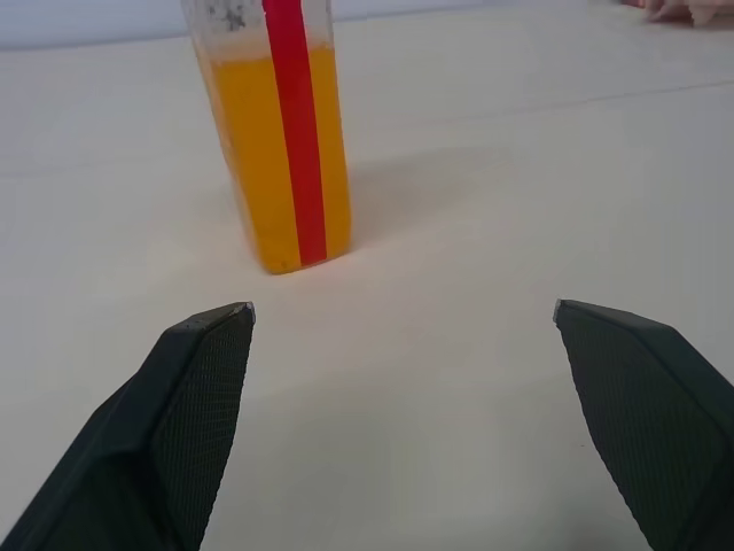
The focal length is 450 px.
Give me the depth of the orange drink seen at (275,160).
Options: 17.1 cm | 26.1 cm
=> 17.1 cm
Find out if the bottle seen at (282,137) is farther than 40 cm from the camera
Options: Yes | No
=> No
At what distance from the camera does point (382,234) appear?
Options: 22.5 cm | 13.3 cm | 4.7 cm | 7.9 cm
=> 22.5 cm
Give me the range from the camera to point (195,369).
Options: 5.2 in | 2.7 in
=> 2.7 in
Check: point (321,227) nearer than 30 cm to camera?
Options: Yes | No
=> Yes
